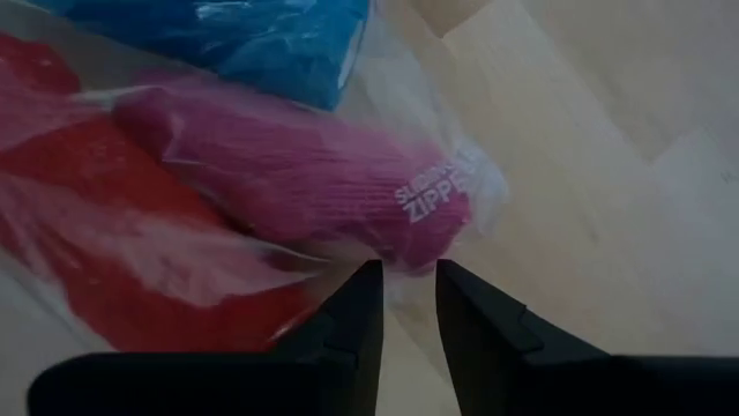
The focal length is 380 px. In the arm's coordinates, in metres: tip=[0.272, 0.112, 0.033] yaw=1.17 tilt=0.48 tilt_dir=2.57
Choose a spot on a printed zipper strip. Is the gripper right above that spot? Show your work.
Printed zipper strip: pixel (433, 184)
Spot straight below the gripper: (391, 268)
Error right in the picture ≈ 0.007 m
Error up in the picture ≈ 0.026 m
Picture right, in the arm's axes = (cos(yaw), sin(yaw)) = (cos(1.17), sin(1.17)) = (0.390, 0.921)
Picture up, in the arm's axes = (-sin(yaw), cos(yaw)) = (-0.921, 0.390)
Move = error right * picture right + error up * picture up = 0.007 * (0.390, 0.921) + 0.026 * (-0.921, 0.390) = (-0.021, 0.017) m
Target = tip + move = (0.272, 0.112) + (-0.021, 0.017) = (0.251, 0.129) m
Length of the move = sqrt((-0.021)^2 + 0.017^2) = 0.027 m
Lined up (within 0.02 m)? 0.027 >= 0.02, so no
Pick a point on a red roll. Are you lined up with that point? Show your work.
Red roll: pixel (104, 266)
Spot straight below the gripper: (391, 268)
Error right in the picture ≈ -0.090 m
Error up in the picture ≈ 0.001 m
Picture right, in the arm's axes = (cos(yaw), sin(yaw)) = (cos(1.17), sin(1.17)) = (0.390, 0.921)
Picture up, in the arm's axes = (-sin(yaw), cos(yaw)) = (-0.921, 0.390)
Move = error right * picture right + error up * picture up = -0.090 * (0.390, 0.921) + 0.001 * (-0.921, 0.390) = (-0.036, -0.083) m
Target = tip + move = (0.272, 0.112) + (-0.036, -0.083) = (0.236, 0.029) m
Length of the move = sqrt((-0.036)^2 + (-0.083)^2) = 0.090 m
Lined up (within 0.02 m)? 0.090 >= 0.02, so no
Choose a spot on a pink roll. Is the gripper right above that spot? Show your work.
Pink roll: pixel (301, 173)
Spot straight below the gripper: (391, 268)
Error right in the picture ≈ -0.032 m
Error up in the picture ≈ 0.029 m
Picture right, in the arm's axes = (cos(yaw), sin(yaw)) = (cos(1.17), sin(1.17)) = (0.390, 0.921)
Picture up, in the arm's axes = (-sin(yaw), cos(yaw)) = (-0.921, 0.390)
Move = error right * picture right + error up * picture up = -0.032 * (0.390, 0.921) + 0.029 * (-0.921, 0.390) = (-0.039, -0.018) m
Target = tip + move = (0.272, 0.112) + (-0.039, -0.018) = (0.233, 0.094) m
Length of the move = sqrt((-0.039)^2 + (-0.018)^2) = 0.043 m
Lined up (within 0.02 m)? 0.043 >= 0.02, so no
